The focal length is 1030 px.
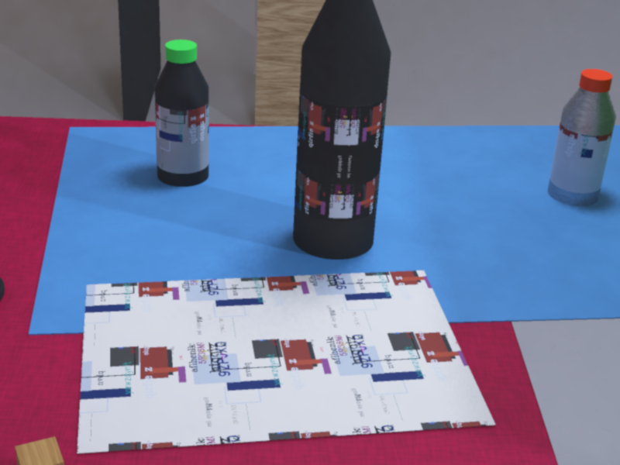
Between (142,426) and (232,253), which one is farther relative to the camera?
(232,253)

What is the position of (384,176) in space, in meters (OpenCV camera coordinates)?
(0.078, -0.059, 1.084)

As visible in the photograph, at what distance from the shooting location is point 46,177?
1.046 meters

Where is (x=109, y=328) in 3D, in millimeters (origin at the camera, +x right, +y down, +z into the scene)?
(-161, 77, 826)

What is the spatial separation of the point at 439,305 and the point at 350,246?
0.104 metres

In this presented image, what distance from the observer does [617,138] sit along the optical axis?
3.930 ft

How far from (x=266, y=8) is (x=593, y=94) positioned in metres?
1.601

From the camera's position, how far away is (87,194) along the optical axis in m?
1.018

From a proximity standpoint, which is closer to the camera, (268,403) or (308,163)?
(268,403)

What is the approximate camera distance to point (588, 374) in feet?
6.101

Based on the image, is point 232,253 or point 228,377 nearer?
point 228,377

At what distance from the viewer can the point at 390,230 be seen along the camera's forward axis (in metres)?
0.985

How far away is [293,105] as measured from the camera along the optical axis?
2.629m

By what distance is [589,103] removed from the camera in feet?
3.284

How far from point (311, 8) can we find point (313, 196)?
65.92 inches

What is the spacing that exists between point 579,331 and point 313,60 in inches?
50.43

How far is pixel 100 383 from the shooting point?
0.766 m

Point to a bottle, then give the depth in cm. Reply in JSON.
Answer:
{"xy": [583, 141], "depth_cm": 101.2}
